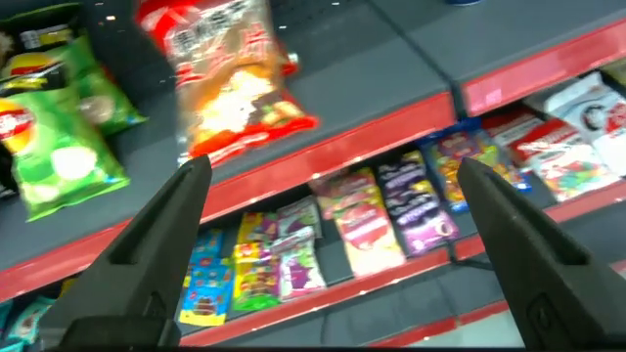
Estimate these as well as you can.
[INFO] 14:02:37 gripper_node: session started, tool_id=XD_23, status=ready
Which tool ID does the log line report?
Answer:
The log line reports the tool ID XD_23.
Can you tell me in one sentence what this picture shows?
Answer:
A tilted view, with two dark gripper fingers at the bottom, of dark store-style shelves with red front edges holding colourful packets of what look like snacks and sweets.
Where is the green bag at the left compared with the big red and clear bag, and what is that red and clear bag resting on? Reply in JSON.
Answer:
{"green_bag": "to the left of the red and clear bag", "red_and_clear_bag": "on the upper dark shelf"}
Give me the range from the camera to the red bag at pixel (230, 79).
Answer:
38.9 centimeters
